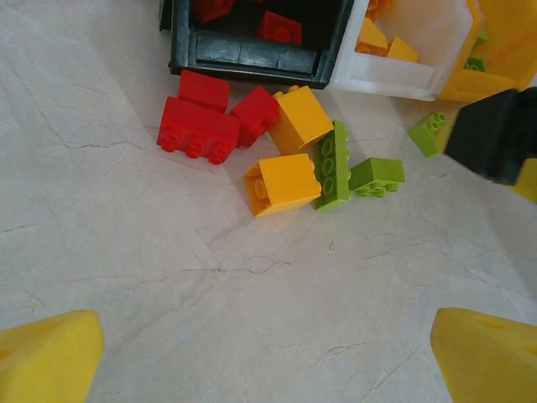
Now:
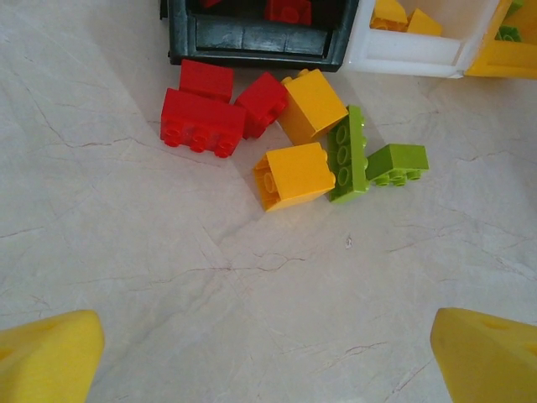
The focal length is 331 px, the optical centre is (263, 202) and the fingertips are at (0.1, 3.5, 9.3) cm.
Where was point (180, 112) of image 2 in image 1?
[179, 119]
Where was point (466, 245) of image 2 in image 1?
[437, 254]
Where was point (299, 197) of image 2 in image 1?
[288, 203]
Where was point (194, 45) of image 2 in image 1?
[194, 58]
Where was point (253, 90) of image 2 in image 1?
[248, 102]
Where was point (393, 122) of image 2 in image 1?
[373, 138]
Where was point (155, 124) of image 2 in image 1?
[152, 129]
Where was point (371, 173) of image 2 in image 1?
[353, 184]
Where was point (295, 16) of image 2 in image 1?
[287, 36]
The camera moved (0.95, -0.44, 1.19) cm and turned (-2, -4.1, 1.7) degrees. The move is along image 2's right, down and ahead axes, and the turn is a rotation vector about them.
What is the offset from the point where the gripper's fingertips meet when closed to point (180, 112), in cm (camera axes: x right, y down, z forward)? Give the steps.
In image 1: (179, 119)
Lens distortion: small
With the camera's turn undone = (179, 119) rotated by (2, 4.1, -1.7) degrees = (201, 110)
Shift in x = 201 − 180 = 21 px
Pixels from centre = 201 − 263 = -62 px
Depth = (focal length × move right − pixels from centre × move ahead) ÷ shift = (331 × 0.95 − (-62) × 1.19) ÷ 21 = (314.45 − (-73.78)) ÷ 21 = 388.23 ÷ 21 = 18.5 cm
Right of the camera = (x − centre x) × depth ÷ focal length = (180 − 263) × 18.5 ÷ 331 = -4.6 cm
Down from the camera = (y − centre y) × depth ÷ focal length = (112 − 202) × 18.5 ÷ 331 = -5.0 cm
From the fingertips = (right, down, depth) − fingertips = (-4.6, -5.0, 18.5) − (0.1, 3.5, 9.3) = (-4.7, -8.5, 9.2) cm
Between the fingers? no
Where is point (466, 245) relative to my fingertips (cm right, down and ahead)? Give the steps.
In image 1: (437, 254)
Lens distortion: small
With the camera's turn undone = (437, 254) rotated by (2, 4.1, -1.7) degrees = (469, 238)
Shift in y = 238 − 245 = -7 px, too small to triangulate
Depth by eye ≈ 27.0 cm
Right of the camera ≈ 16.8 cm
Down from the camera ≈ 3.6 cm
From the fingertips = (right, down, depth) − fingertips = (16.8, 3.6, 27.0) − (0.1, 3.5, 9.3) = (16.7, 0.1, 17.7) cm
Between the fingers? no
